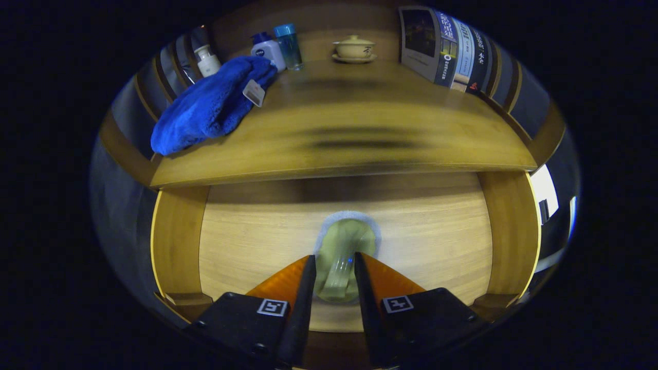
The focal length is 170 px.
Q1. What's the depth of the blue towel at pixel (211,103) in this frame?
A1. Looks like 10.7 centimetres.

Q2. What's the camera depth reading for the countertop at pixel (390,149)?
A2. About 11.8 centimetres.

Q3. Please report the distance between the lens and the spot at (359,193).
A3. 24.4 centimetres or so.

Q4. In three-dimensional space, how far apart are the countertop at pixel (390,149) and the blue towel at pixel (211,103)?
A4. Approximately 17.5 centimetres.

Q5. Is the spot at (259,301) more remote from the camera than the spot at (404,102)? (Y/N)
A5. N.

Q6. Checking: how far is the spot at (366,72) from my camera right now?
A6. It's about 20.5 centimetres away.

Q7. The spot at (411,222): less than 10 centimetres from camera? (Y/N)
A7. N.

